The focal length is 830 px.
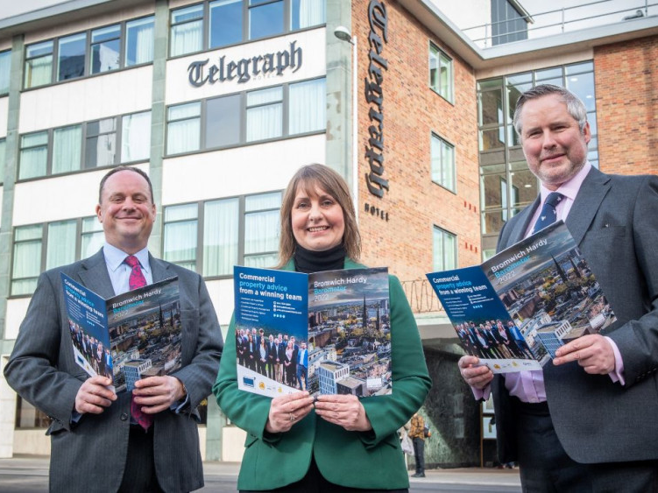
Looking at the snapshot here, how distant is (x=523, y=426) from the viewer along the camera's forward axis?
10.5 ft

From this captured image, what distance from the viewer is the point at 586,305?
273 centimetres

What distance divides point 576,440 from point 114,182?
8.00 ft

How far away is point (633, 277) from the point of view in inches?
115

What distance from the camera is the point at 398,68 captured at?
24.7 meters

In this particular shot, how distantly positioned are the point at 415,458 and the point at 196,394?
57.4 feet

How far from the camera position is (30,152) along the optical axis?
1079 inches

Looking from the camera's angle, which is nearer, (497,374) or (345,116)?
(497,374)

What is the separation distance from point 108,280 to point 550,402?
2.13m

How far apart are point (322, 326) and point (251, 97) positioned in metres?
21.1

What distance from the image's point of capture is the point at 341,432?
3156 mm

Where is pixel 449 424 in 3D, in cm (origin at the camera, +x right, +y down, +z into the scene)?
(358, 526, 2447)

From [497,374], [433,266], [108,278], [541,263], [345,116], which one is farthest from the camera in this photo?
[433,266]

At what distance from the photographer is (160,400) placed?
11.6 feet

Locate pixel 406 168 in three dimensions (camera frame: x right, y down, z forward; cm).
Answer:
(232, -232, 2463)

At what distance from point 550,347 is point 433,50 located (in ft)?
83.8

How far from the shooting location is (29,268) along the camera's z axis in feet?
87.5

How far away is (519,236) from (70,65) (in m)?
26.1

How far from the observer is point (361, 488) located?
310 cm

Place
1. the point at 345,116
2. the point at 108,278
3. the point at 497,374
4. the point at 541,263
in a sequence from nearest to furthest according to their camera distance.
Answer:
the point at 541,263 → the point at 497,374 → the point at 108,278 → the point at 345,116

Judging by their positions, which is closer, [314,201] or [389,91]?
[314,201]

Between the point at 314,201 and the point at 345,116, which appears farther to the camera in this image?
the point at 345,116

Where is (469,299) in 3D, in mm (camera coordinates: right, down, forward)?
(498, 190, 2937)
